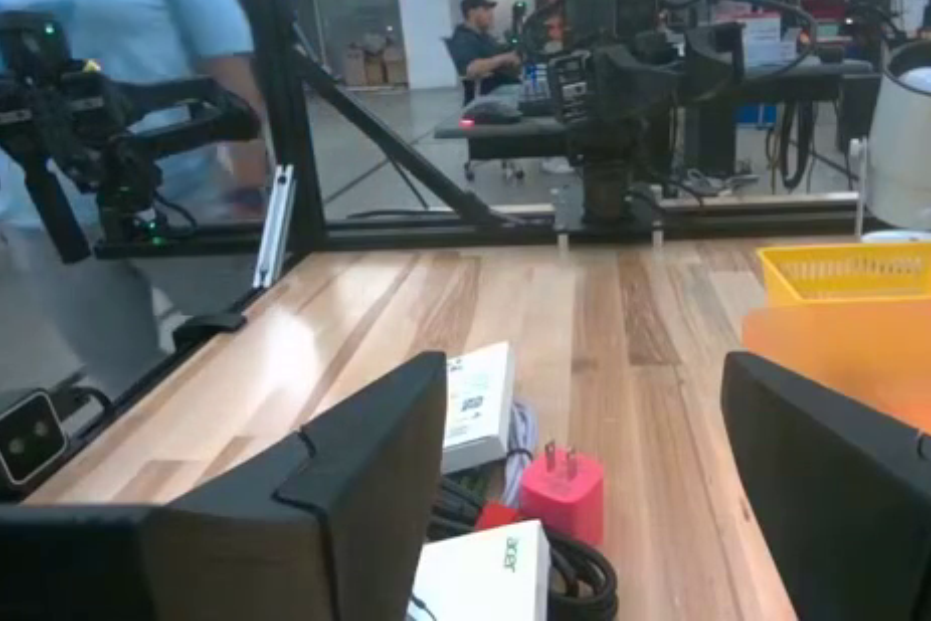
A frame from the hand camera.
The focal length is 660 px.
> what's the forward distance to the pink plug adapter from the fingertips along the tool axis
0.150 m
